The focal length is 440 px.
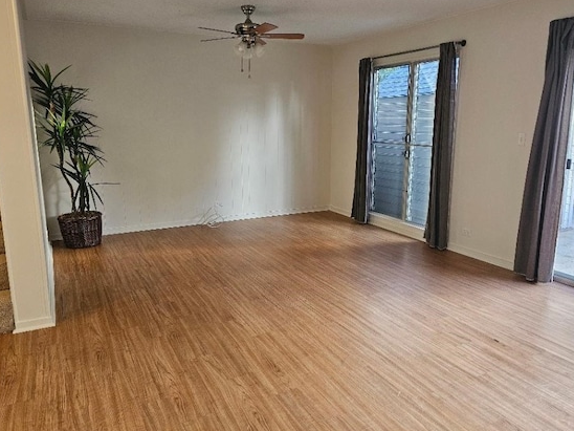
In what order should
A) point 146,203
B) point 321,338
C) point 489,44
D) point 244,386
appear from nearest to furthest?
point 244,386 < point 321,338 < point 489,44 < point 146,203

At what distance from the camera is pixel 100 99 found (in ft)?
17.4

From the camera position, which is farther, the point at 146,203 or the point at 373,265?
the point at 146,203

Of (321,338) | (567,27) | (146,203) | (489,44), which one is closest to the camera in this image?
(321,338)

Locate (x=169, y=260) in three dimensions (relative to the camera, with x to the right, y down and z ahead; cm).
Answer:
(-123, 47, 462)

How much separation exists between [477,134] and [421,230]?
4.55 ft

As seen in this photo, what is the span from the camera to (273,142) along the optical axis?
21.4ft

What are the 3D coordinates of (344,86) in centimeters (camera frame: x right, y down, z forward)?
(85, -192, 653)

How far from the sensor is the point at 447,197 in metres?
4.87

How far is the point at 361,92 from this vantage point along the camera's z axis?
5.94 metres

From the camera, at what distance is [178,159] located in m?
5.89

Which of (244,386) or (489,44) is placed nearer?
(244,386)

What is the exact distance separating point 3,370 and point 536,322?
3.49 meters

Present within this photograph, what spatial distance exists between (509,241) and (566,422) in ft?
8.05

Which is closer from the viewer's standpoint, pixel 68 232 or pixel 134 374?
pixel 134 374

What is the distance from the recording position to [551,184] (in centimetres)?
374

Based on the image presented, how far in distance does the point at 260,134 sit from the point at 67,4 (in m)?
2.91

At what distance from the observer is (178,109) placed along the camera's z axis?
5762 millimetres

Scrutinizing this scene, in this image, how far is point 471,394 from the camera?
7.75ft

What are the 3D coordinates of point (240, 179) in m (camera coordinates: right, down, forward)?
(-0.67, -0.52, 6.39)

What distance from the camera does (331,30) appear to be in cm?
541

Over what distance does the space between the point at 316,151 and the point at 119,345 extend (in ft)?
15.4

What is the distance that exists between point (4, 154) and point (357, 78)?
15.3 feet
